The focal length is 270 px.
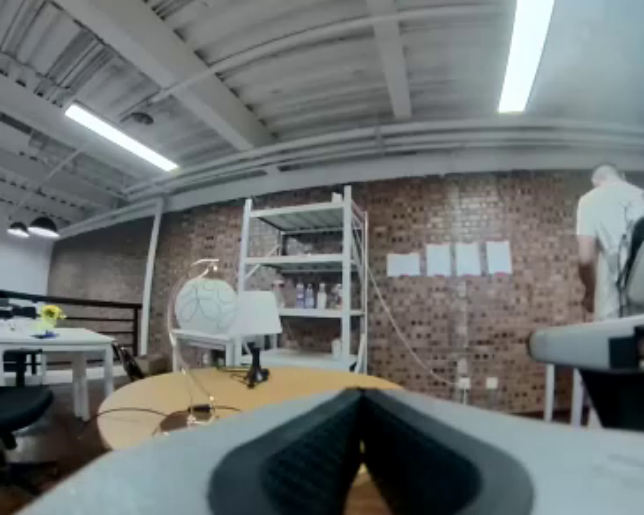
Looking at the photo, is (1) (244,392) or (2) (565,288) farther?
(2) (565,288)

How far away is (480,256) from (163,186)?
362.3 cm

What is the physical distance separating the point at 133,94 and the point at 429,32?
2.521 metres

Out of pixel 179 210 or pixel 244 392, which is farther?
pixel 179 210

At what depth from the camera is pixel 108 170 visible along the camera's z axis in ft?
10.201

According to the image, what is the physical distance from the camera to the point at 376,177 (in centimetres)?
247.9

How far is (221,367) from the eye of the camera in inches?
44.71

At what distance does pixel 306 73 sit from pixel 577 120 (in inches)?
89.88

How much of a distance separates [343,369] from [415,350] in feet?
2.492

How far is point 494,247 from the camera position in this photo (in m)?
1.997

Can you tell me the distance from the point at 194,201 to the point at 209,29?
2.188m

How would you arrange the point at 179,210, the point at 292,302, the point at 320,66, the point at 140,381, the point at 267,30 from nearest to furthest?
1. the point at 140,381
2. the point at 267,30
3. the point at 320,66
4. the point at 292,302
5. the point at 179,210

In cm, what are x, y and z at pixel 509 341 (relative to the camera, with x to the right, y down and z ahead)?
(153.0, 69.9, 182.1)

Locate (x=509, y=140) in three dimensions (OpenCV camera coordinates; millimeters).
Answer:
(1574, -1015, 1832)

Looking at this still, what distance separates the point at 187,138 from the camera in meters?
2.699

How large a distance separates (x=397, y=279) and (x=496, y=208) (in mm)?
1101

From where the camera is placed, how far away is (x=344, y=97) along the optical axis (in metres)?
2.137

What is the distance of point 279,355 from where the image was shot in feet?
6.967

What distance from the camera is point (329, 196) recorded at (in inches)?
103.53

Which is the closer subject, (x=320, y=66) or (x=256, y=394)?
(x=256, y=394)

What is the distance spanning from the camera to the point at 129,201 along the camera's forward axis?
3725 mm

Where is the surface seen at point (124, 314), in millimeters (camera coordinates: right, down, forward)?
(-2775, 790, 3254)

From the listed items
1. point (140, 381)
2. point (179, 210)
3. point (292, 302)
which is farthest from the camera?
point (179, 210)
